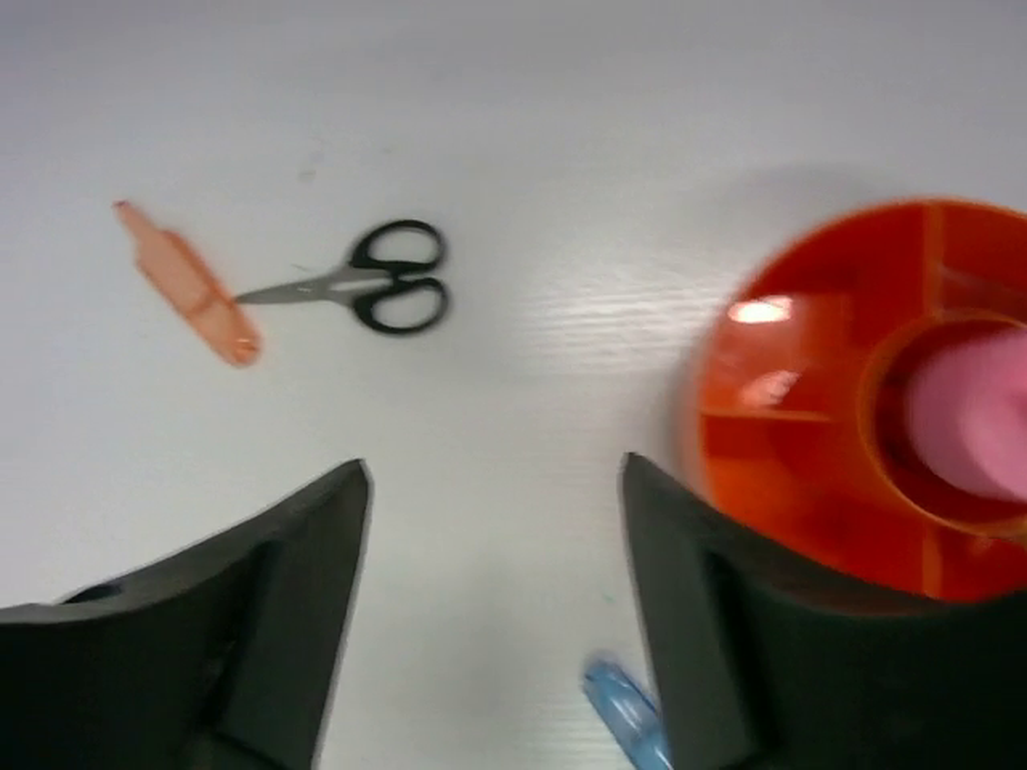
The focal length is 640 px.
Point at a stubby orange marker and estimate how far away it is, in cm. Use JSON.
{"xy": [172, 265], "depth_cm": 33.0}
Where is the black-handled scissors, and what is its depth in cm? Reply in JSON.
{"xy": [405, 273], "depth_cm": 32.1}
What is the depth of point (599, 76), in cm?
31.8
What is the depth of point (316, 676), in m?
0.111
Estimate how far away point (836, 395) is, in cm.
20.1
